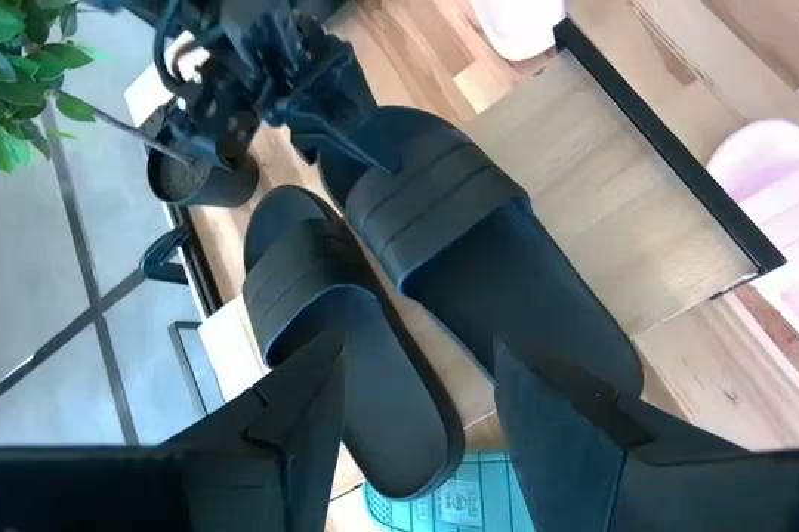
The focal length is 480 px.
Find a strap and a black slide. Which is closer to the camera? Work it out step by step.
Strap: at (417, 207), depth: about 28.8 cm
Black slide: at (312, 290), depth: about 33.2 cm
Compare the depths: 28.8 < 33.2
Answer: strap
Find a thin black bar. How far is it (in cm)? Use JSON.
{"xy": [573, 42], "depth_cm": 34.5}
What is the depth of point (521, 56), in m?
0.507
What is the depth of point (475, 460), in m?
0.427
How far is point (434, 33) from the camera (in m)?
0.570
